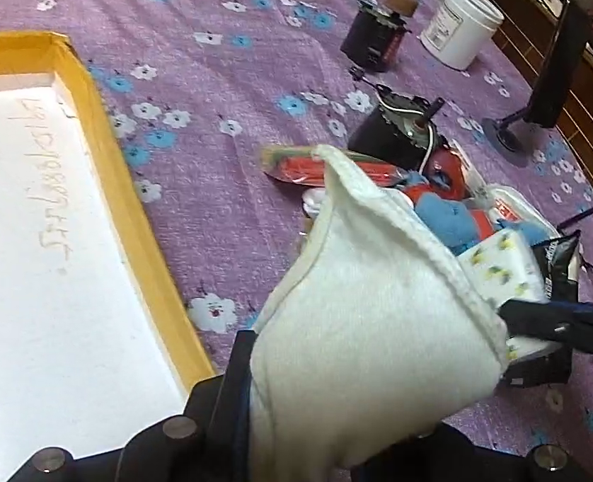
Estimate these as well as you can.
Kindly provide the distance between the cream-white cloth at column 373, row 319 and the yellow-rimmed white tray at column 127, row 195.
approx. 165 mm
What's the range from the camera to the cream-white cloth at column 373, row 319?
approx. 79 mm
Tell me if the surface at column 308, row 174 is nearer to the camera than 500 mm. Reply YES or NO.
YES
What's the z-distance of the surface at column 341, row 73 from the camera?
approx. 411 mm
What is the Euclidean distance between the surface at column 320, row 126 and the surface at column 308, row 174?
approx. 95 mm
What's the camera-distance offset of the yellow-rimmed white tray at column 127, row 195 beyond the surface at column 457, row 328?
approx. 134 mm
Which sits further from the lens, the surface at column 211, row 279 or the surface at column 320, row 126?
the surface at column 320, row 126
